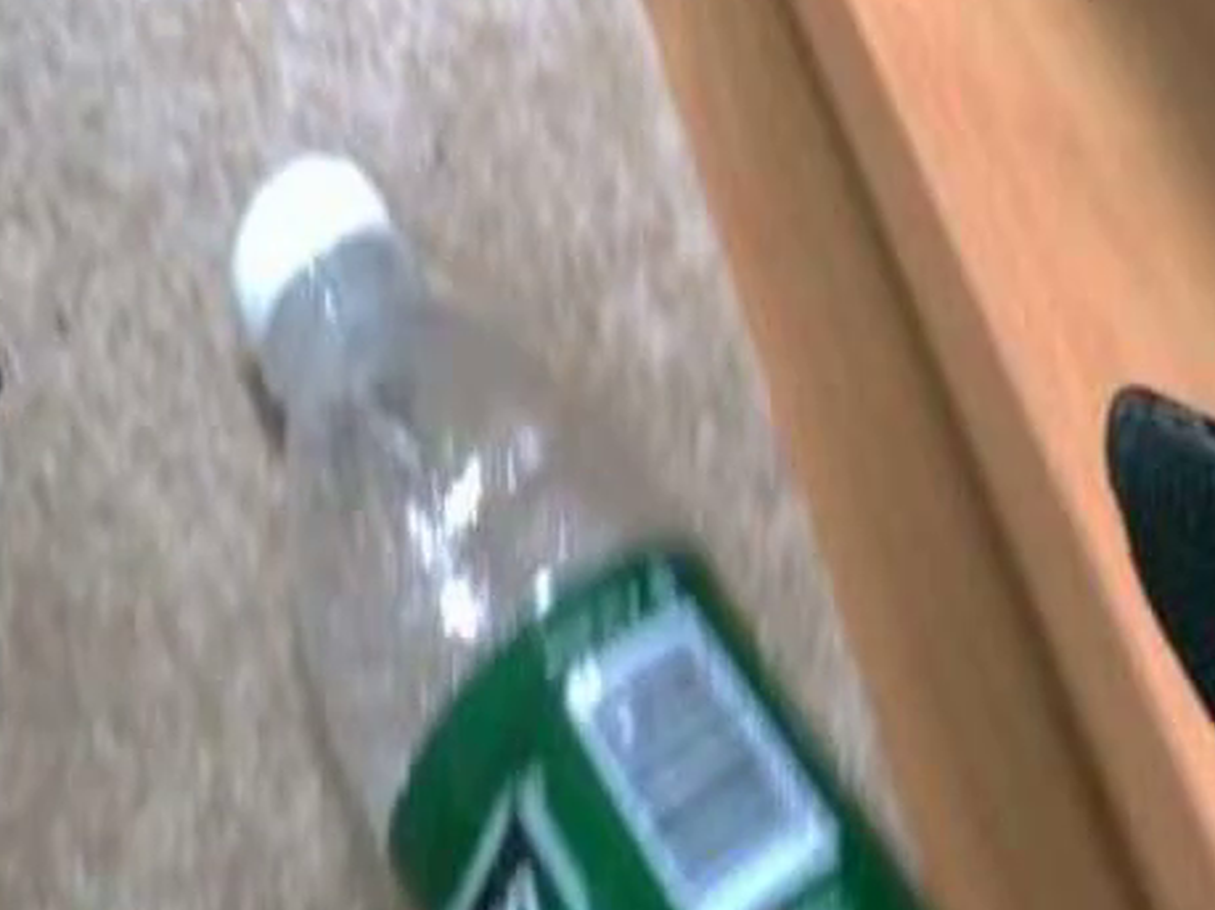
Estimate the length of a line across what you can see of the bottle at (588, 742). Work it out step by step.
True span ≈ 5.5 cm
Edge pixels: (382, 840), (760, 662)
Span in the image = √((760 − 382)² + (840 − 662)²) = 418 px
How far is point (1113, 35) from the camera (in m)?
0.297
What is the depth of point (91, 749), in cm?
20.4
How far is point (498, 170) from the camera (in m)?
0.310
